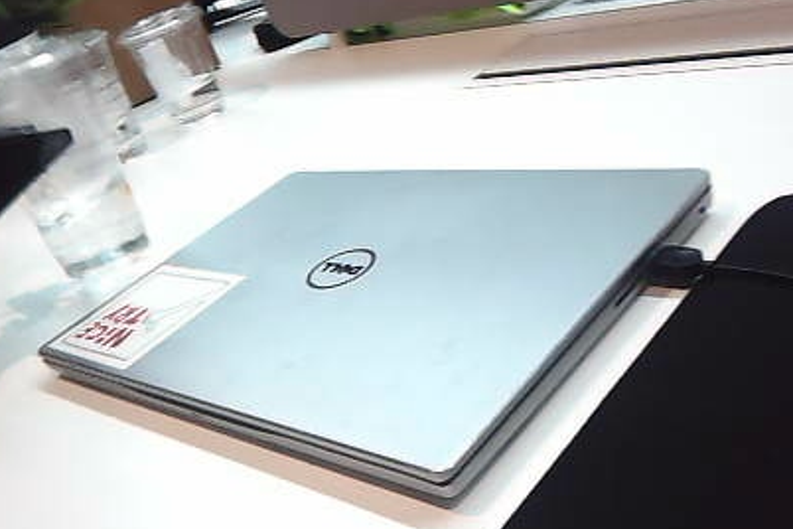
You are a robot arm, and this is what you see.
Before I do anything, I need to know how wide the cup @ (168, 42) is.
A: 0.036 meters
B: 0.074 meters
C: 0.152 meters
D: 0.018 meters
B
What is the distance between the camera and the cup @ (168, 42)?
A: 0.261 meters
B: 0.494 meters
C: 0.935 meters
C
